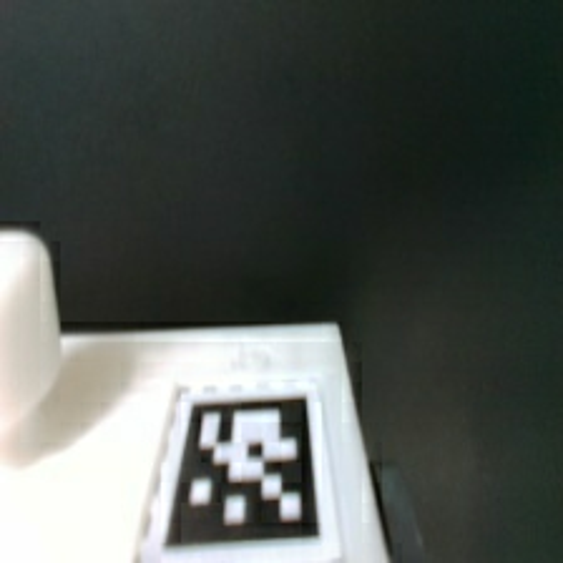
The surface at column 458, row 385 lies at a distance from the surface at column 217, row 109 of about 7.4 cm.
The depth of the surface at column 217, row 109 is 9.1 cm.
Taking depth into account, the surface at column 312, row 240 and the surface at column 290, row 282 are 0.8 cm apart.
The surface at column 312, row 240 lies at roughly 9.8 cm from the camera.
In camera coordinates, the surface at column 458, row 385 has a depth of 10.6 cm.
